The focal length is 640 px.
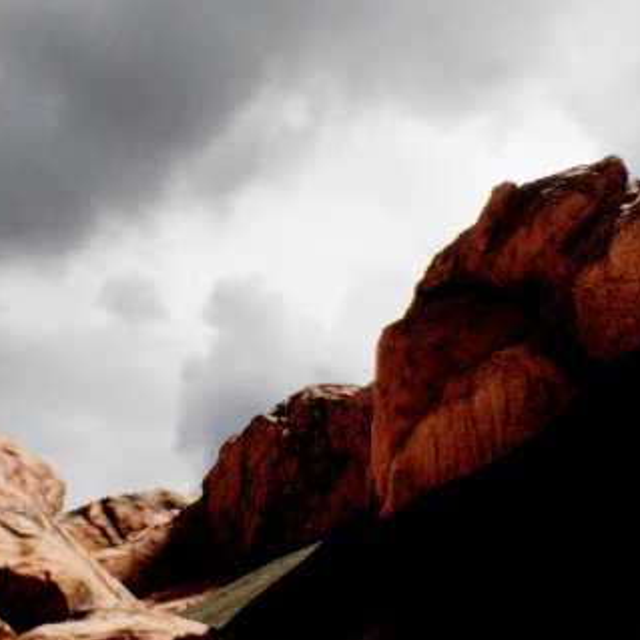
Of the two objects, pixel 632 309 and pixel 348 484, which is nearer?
pixel 632 309

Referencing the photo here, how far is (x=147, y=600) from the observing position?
1205 inches

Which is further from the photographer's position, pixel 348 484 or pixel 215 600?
pixel 348 484

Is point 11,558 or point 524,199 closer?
point 11,558

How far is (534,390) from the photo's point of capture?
17.4 metres

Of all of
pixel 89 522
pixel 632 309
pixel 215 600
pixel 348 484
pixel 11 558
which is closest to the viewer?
pixel 632 309

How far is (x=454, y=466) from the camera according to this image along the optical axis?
1812cm

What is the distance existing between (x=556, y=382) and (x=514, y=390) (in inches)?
41.6

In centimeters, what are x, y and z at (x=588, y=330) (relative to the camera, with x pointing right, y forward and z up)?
(679, 1705, -21)

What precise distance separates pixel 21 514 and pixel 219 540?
19.2 metres

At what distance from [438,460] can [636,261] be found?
731 cm

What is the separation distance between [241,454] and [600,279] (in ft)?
97.4

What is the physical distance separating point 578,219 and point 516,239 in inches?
79.4

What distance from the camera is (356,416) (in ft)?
123

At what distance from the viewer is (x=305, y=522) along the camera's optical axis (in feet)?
112

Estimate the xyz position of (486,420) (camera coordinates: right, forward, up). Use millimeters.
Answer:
(4383, 17758, -2639)

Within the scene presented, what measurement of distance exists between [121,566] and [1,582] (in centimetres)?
1955

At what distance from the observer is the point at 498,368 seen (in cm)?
1792

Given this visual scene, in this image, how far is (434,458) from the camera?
61.1 ft

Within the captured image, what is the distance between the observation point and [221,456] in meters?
44.7

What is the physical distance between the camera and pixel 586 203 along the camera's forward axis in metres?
18.2

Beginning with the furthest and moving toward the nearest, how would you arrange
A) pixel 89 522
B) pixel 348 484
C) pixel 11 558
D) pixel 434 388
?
1. pixel 89 522
2. pixel 348 484
3. pixel 434 388
4. pixel 11 558

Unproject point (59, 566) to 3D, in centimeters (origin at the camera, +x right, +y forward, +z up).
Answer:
(-732, 1775, -687)
